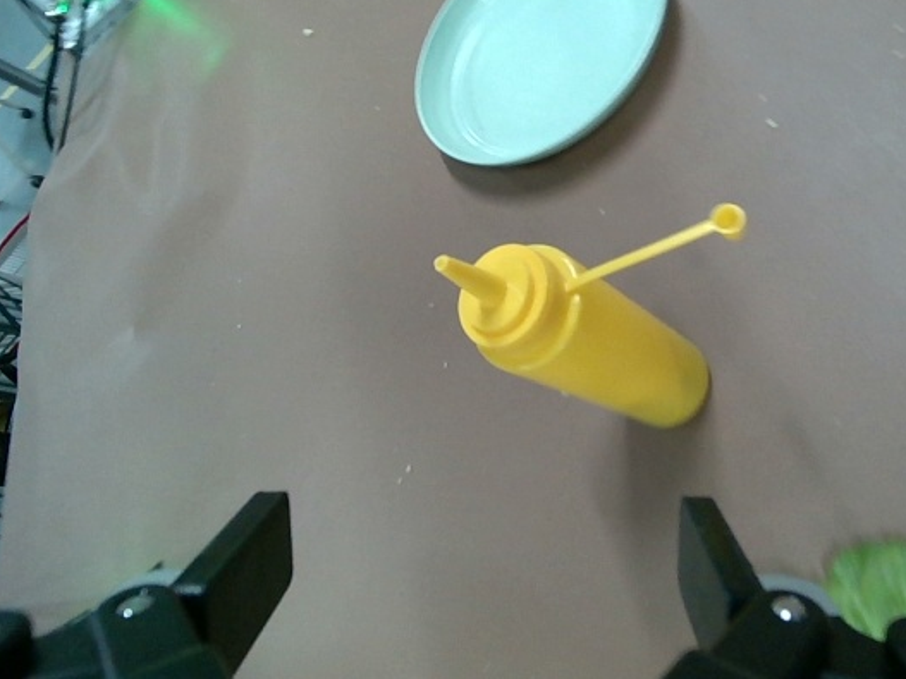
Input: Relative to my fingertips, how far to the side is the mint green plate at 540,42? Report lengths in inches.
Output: The left/right displacement of the mint green plate at 540,42 relative to the tool tip is 0.7 inches right.
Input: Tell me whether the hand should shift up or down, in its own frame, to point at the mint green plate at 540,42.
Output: For pointing at the mint green plate at 540,42, the required vertical shift in the gripper's frame is up.
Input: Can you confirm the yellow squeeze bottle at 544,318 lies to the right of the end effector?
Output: Yes.
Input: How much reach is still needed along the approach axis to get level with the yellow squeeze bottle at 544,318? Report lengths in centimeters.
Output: Along the tool axis, the yellow squeeze bottle at 544,318 sits beyond the tool tip by 6.0 centimeters.
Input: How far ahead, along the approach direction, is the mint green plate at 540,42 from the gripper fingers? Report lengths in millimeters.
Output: Along where the gripper points, the separation between its tips and the mint green plate at 540,42 is 331 millimeters.
